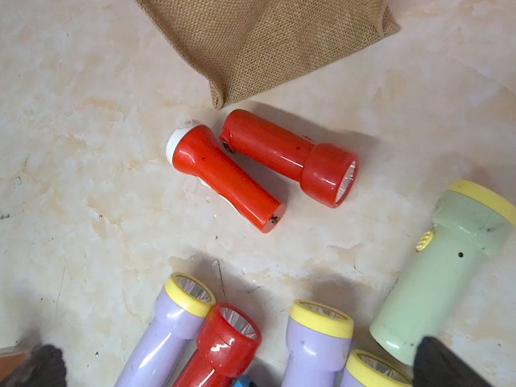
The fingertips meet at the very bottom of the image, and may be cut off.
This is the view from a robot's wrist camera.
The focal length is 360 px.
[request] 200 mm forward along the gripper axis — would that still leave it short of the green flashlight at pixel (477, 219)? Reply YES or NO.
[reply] NO.
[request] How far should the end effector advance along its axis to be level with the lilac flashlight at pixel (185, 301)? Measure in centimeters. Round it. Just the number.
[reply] 15
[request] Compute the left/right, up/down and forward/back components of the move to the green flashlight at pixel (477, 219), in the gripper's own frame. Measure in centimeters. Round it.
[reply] 16 to the right, 5 down, 13 forward
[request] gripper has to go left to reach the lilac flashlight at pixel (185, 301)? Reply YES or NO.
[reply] YES.
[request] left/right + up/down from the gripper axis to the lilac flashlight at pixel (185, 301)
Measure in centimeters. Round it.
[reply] 4 to the left, 14 down
